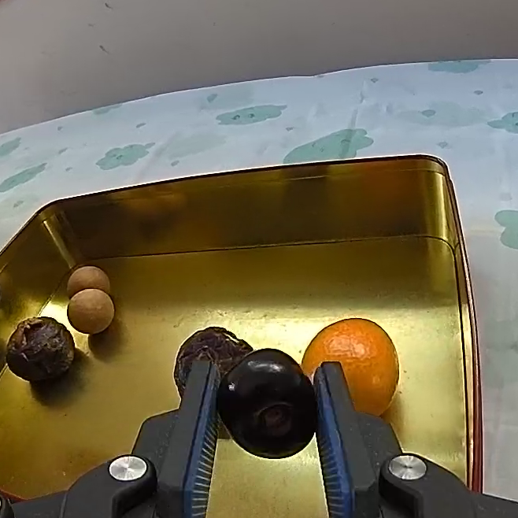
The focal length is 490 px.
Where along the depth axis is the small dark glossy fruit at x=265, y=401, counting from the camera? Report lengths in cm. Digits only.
10.9
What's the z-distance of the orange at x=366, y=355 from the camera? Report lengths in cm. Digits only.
15.7
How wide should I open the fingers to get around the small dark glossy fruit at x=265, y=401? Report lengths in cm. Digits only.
2.3
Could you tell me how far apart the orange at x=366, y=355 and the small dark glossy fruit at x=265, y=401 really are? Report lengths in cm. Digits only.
5.8
